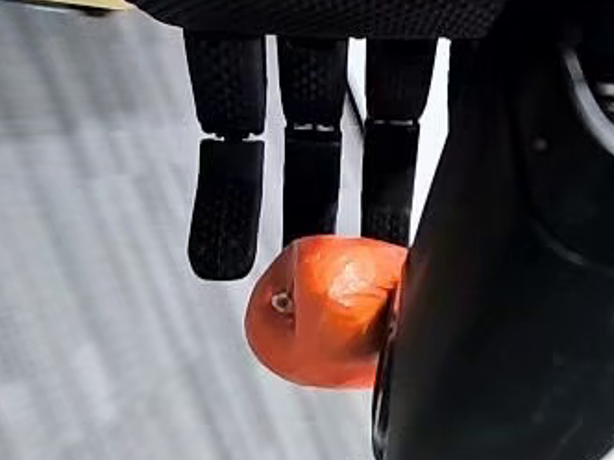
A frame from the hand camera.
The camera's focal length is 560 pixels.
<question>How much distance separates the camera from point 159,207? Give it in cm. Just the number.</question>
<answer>100.0</answer>
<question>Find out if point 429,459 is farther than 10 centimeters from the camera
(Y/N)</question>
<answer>N</answer>
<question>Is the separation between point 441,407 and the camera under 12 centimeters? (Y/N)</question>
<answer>Y</answer>
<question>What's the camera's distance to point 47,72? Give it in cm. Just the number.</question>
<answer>88.6</answer>
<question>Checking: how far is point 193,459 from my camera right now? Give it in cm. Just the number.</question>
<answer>94.1</answer>
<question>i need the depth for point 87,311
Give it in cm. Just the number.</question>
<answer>85.6</answer>
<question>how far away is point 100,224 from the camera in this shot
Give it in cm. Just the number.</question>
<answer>90.5</answer>
